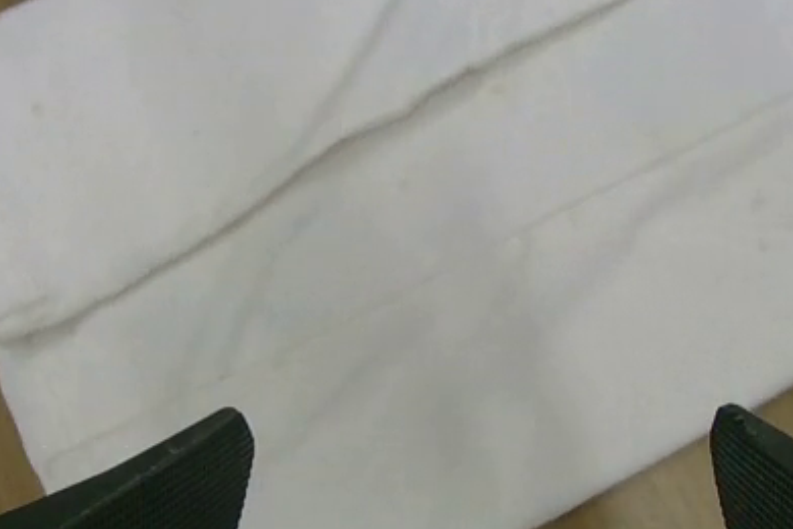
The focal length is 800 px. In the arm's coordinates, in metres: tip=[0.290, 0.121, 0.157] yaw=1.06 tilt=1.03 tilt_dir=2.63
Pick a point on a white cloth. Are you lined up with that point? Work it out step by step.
White cloth: at (482, 153)
Where the gripper would land if lowered vertically: (492, 438)
Offset right in the picture ≈ -0.003 m
Offset up in the picture ≈ 0.107 m
Picture right, in the arm's axes = (cos(yaw), sin(yaw)) = (cos(1.06), sin(1.06)) = (0.489, 0.872)
Picture up, in the arm's axes = (-sin(yaw), cos(yaw)) = (-0.872, 0.489)
Move = offset right × picture right + offset up × picture up = -0.003 × (0.489, 0.872) + 0.107 × (-0.872, 0.489) = (-0.095, 0.050) m
Target = tip + move = (0.290, 0.121) + (-0.095, 0.050) = (0.195, 0.171) m
Length of the move = √((-0.095)² + 0.050²) = 0.107 m
Lined up (within 0.02 m)? 0.107 ≥ 0.02, so no
